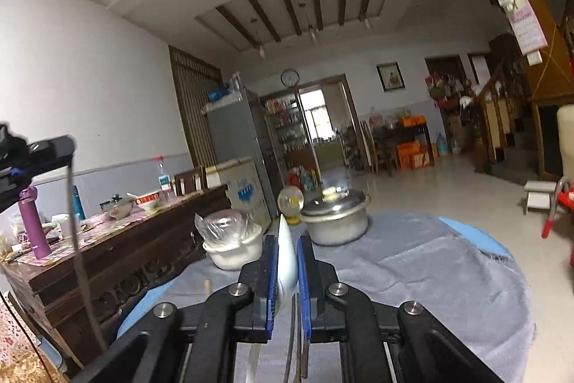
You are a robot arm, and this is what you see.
With an aperture of 90 millimetres, is the gripper too narrow for the pot at pixel (x=336, y=217)?
A. No B. Yes
B
To get to the dark wooden sideboard at pixel (x=147, y=253), must the grey cloth at pixel (x=406, y=257) move right or left in the picture?
A. left B. right
A
The bowl at pixel (x=149, y=202) is the goal; which way does the pot at pixel (x=336, y=217) move relative to the camera: farther or closer?
A. farther B. closer
A
Horizontally in the photo, is the path from the grey cloth at pixel (x=406, y=257) to the bowl at pixel (x=149, y=202) to the right or to the left?
A. left B. right
A
